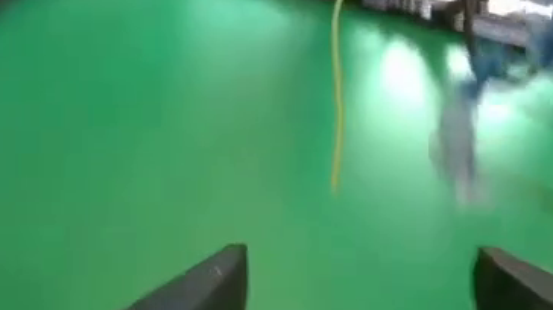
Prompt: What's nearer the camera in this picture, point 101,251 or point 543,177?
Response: point 101,251

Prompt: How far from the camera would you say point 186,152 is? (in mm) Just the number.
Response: 464

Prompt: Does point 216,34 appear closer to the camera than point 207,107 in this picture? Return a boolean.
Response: false

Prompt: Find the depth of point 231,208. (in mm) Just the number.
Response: 423

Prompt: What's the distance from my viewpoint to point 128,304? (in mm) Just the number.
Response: 356

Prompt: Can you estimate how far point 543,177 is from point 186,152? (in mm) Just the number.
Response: 355

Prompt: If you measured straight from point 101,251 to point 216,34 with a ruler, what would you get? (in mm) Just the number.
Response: 310

